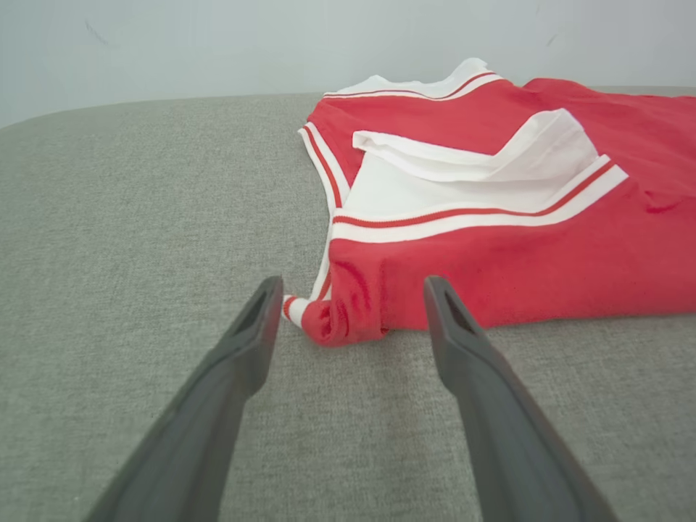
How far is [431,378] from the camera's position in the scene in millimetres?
135

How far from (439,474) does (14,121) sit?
643 mm

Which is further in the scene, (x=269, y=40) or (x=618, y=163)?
(x=269, y=40)

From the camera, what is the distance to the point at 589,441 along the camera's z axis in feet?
0.400

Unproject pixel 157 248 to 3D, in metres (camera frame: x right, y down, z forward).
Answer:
(-0.097, -0.006, 0.179)

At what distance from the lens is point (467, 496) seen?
4.48 inches

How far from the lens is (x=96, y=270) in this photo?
0.171 m

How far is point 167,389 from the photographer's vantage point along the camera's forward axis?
5.29 inches

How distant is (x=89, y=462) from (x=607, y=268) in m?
0.216

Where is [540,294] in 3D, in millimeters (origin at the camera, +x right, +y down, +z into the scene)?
(81, 14, 148)

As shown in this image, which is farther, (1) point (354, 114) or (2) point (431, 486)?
(1) point (354, 114)

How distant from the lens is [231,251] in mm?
175

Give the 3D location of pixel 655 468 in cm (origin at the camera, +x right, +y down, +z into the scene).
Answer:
(10.6, 7.2, 11.7)

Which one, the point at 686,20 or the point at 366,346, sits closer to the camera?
the point at 366,346

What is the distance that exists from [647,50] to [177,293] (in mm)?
658

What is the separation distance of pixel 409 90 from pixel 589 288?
0.211 meters

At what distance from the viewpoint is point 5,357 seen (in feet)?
0.475

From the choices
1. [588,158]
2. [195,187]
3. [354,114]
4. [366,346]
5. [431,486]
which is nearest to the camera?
[431,486]

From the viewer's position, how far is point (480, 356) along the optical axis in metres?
0.075

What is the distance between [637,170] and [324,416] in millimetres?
229

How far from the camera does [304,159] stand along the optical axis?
0.225 meters

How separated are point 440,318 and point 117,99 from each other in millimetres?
534

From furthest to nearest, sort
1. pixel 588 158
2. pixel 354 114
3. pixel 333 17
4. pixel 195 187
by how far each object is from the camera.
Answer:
pixel 333 17 > pixel 354 114 > pixel 195 187 > pixel 588 158
